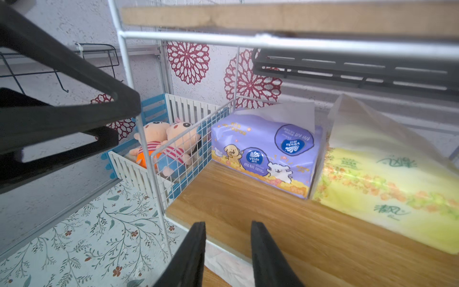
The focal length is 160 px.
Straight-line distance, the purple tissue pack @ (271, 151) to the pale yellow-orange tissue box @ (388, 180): 0.106 m.
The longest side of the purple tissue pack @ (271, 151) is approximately 0.134 m.
